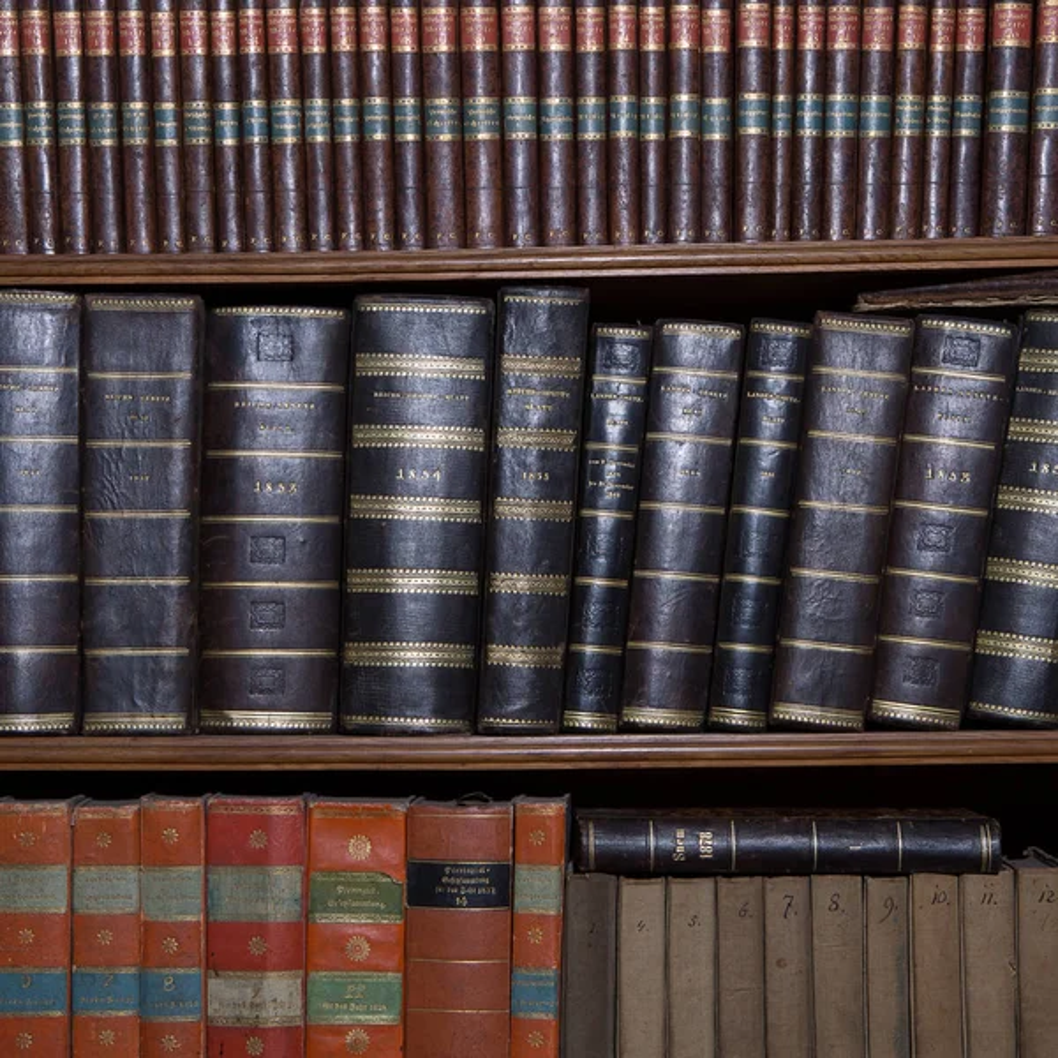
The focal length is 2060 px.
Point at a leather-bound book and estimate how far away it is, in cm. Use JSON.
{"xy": [531, 506], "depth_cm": 125.0}
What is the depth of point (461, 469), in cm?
124.7
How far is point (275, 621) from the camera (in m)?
1.26
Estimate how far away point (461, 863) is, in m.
1.26
